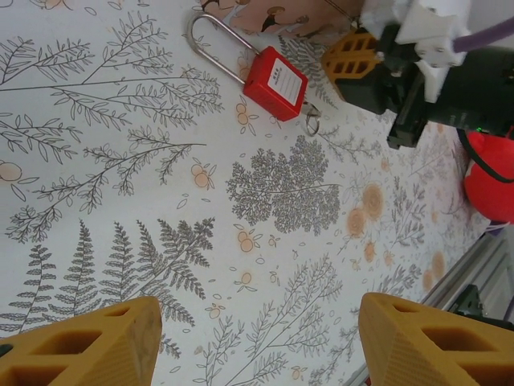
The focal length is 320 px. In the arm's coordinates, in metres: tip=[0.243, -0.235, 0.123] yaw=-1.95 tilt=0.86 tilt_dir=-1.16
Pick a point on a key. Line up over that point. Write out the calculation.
Key: pixel (310, 112)
Where the gripper would land: (135, 274)
Offset right in the image ≈ 0.157 m
Offset up in the image ≈ 0.133 m
Image right, in the arm's axes = (cos(yaw), sin(yaw)) = (cos(-1.95), sin(-1.95)) = (-0.370, -0.929)
Image up, in the arm's axes = (-sin(yaw), cos(yaw)) = (0.929, -0.370)
Move = offset right * image right + offset up * image up = 0.157 * (-0.370, -0.929) + 0.133 * (0.929, -0.370) = (0.065, -0.195) m
Target = tip + move = (0.243, -0.235) + (0.065, -0.195) = (0.308, -0.430) m
Length of the move = sqrt(0.065^2 + (-0.195)^2) = 0.206 m
Already lined up (within 0.02 m)? 0.206 >= 0.02, so no
